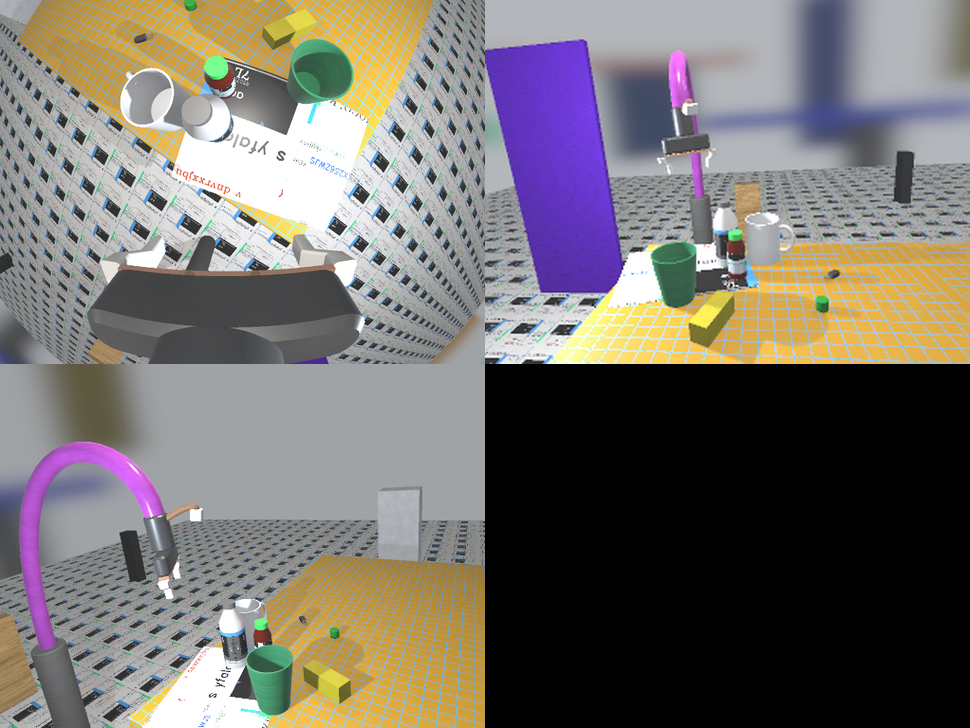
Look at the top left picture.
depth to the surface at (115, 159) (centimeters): 103
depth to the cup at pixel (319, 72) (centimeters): 31
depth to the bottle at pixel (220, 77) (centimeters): 24
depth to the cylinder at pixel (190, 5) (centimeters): 29
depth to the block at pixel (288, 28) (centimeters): 29
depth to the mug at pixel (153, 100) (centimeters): 34
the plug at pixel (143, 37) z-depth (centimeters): 31
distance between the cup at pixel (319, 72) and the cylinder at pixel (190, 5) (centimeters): 28
